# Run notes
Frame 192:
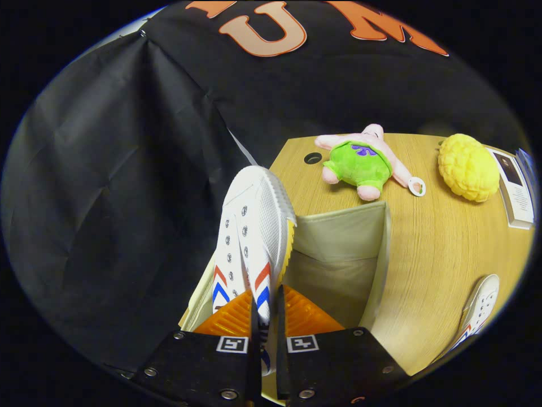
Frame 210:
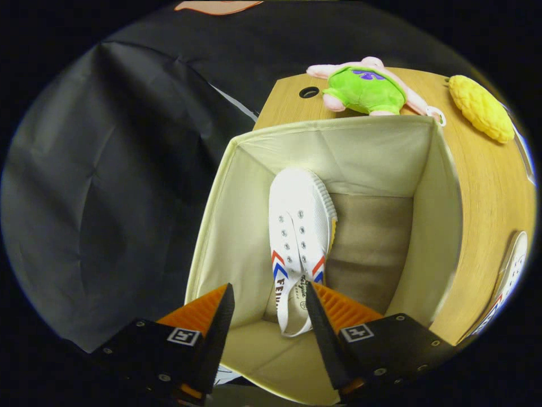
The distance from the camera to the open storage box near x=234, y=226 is 8.3 inches.
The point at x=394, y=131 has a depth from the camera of 4.8 inches.
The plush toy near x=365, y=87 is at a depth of 8.5 inches.
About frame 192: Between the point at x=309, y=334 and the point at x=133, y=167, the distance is 30.6 inches.
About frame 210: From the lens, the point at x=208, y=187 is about 30.8 inches away.
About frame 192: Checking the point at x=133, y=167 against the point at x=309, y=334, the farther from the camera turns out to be the point at x=133, y=167.
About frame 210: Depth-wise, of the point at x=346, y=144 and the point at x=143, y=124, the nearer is the point at x=346, y=144.
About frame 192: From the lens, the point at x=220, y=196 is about 34.5 inches away.
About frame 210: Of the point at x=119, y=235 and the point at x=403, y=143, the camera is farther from the point at x=119, y=235.
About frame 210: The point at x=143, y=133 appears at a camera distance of 20.7 inches.
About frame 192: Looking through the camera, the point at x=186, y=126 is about 27.7 inches away.
